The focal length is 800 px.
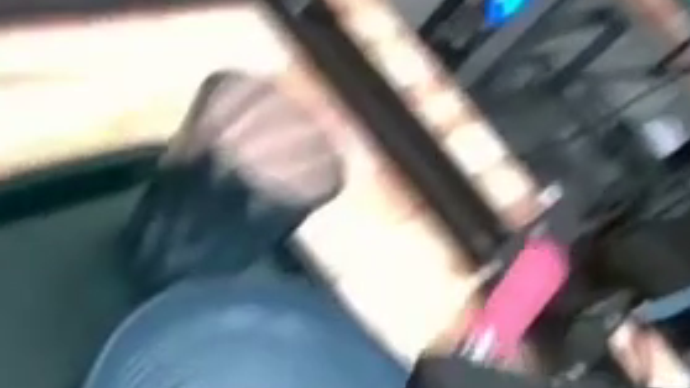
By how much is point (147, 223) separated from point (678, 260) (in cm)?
37.5

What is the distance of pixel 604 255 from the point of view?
2.026 ft

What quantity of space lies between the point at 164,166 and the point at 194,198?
0.028 meters

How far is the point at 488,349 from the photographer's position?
239 mm

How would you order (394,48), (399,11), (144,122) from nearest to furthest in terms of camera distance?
(144,122)
(394,48)
(399,11)

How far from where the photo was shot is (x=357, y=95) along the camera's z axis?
28.69 inches

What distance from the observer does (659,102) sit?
3004 millimetres

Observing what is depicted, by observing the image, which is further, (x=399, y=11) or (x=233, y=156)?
(x=399, y=11)

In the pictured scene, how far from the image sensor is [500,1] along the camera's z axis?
9.203 feet

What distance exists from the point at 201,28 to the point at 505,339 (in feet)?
1.566

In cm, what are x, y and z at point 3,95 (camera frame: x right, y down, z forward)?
(-20.2, -5.8, 49.2)

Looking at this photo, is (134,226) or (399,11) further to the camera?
(399,11)

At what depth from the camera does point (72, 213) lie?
464 mm

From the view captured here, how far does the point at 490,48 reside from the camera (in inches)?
96.48

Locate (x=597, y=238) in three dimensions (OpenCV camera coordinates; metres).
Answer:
(0.197, 0.035, 0.618)

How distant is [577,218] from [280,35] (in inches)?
11.96

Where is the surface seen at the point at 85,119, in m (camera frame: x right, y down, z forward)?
(-0.164, -0.046, 0.520)

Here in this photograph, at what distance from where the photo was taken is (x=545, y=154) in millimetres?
2760

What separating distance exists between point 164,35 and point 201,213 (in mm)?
249

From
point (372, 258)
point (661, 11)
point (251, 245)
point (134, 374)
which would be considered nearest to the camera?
point (134, 374)

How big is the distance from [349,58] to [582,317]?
12.42 inches

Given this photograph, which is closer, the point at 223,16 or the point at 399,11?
the point at 223,16

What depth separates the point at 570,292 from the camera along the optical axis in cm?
66.4
